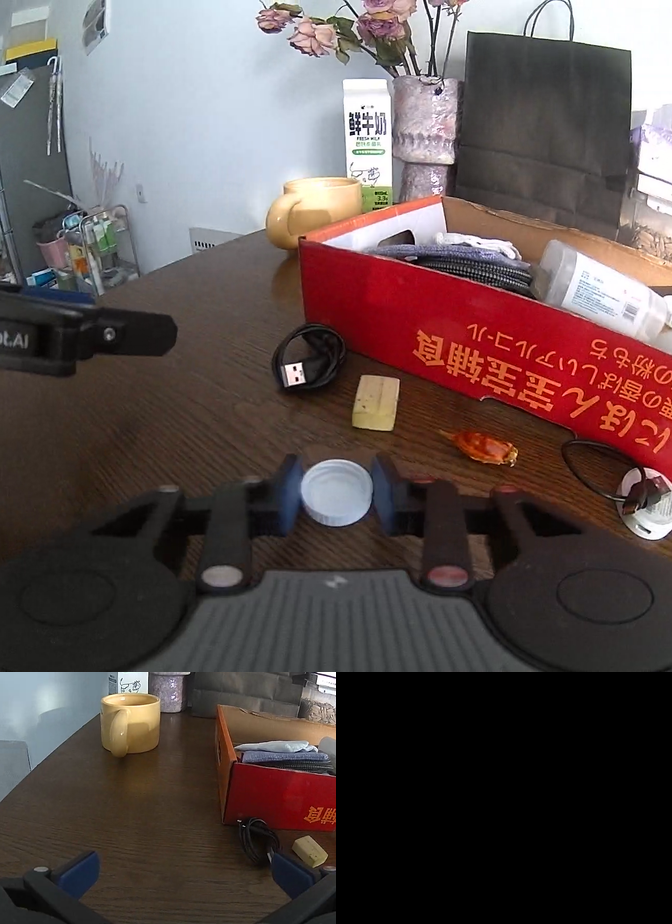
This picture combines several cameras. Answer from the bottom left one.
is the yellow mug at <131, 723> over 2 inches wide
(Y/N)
Y.
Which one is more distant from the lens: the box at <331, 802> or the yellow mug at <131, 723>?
The yellow mug.
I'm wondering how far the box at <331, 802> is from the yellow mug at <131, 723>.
28 centimetres.
